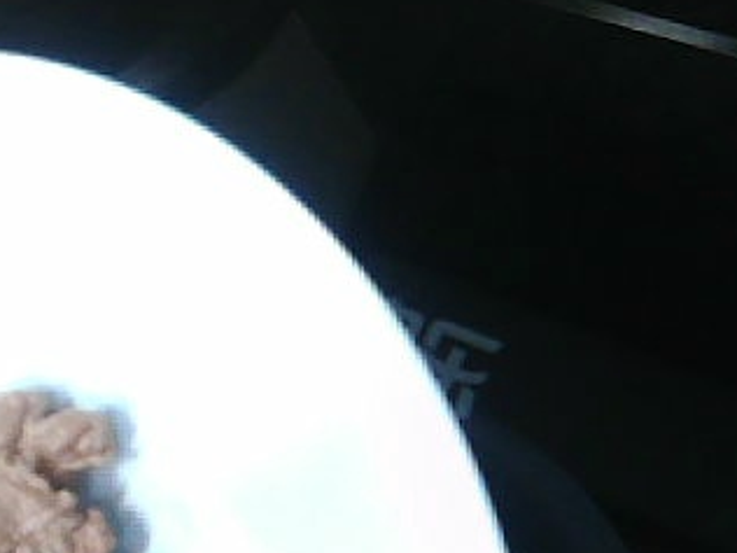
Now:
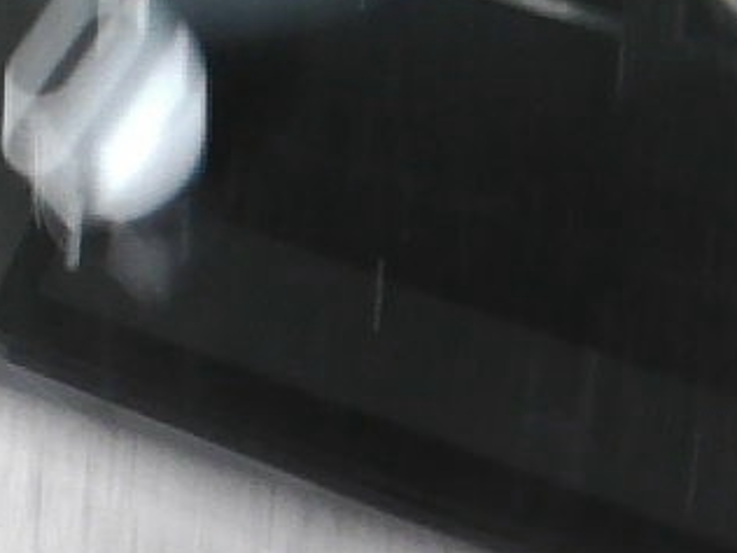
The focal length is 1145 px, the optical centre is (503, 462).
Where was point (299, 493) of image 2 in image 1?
out of view
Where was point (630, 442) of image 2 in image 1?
out of view
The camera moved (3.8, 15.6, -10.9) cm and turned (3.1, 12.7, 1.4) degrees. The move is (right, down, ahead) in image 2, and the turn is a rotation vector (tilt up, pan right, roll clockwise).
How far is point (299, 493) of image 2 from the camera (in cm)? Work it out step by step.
Match in image 1: out of view, so can't triangulate
Depth by eye ≈ 25.7 cm
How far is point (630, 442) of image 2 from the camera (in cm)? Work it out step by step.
Match in image 1: out of view, so can't triangulate
Depth by eye ≈ 25.3 cm
